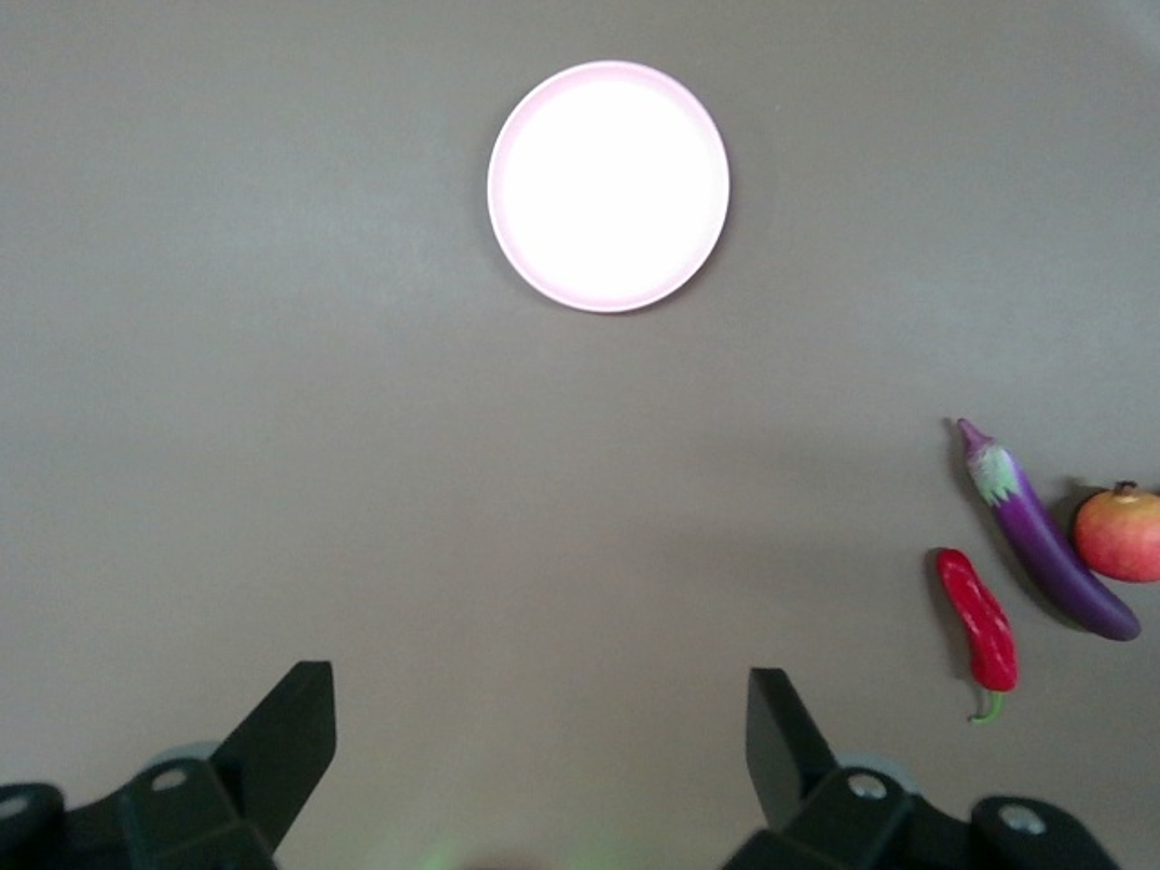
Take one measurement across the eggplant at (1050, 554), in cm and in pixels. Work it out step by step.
Physical size ≈ 22.4 cm
Endpoints: (965, 442), (1115, 638)
Size in the image = √((1115 - 965)² + (638 - 442)²) = 247 px
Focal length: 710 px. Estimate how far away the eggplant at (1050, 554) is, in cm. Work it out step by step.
Depth = focal length × physical size / size in the image = 710 × 22.4 / 247 = 64.4 cm
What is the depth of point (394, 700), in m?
0.68
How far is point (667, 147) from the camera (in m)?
0.59
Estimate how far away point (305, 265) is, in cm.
62.4
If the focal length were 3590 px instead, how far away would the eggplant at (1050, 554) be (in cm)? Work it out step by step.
Depth = focal length × physical size / size in the image = 3590 × 22.4 / 247 = 325.6 cm
